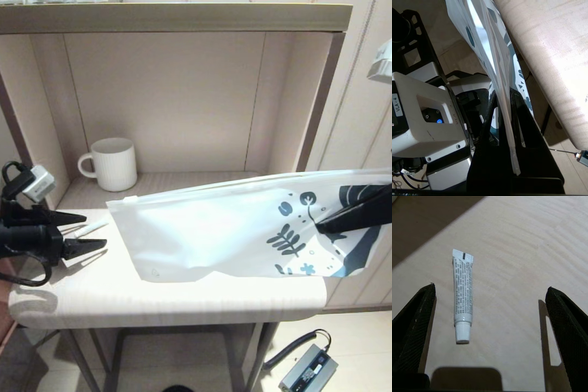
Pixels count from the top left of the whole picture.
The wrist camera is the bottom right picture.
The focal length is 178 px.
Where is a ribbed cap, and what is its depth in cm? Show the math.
Position in the image: (462, 332)
Endpoints: (462, 321), (462, 343)
Size in pixels = 343 - 321 = 22 px
True size ~ 1.4 cm
Depth = focal length * true size / size in pixels = 178 * 1.4 / 22 = 11.3 cm
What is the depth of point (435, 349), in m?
0.12
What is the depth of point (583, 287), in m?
0.14
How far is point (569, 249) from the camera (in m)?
0.15
